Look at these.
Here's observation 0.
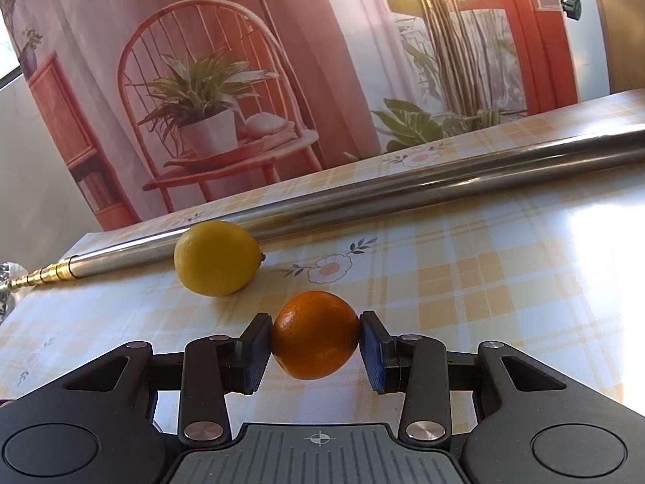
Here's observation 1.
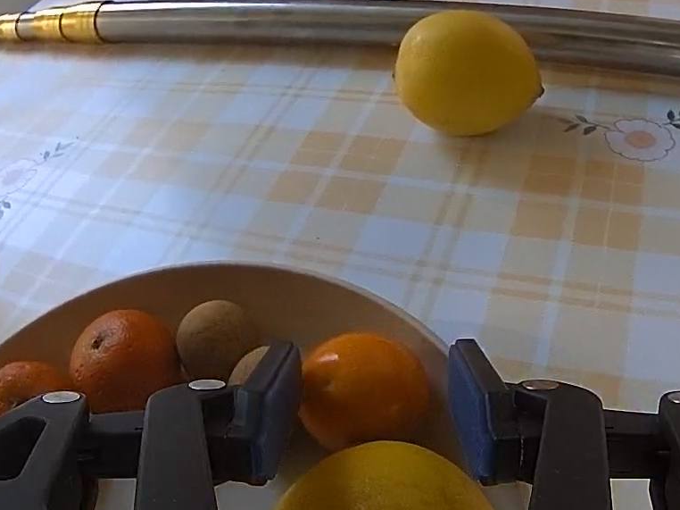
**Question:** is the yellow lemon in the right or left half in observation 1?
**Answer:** right

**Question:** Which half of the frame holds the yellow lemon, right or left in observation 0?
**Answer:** left

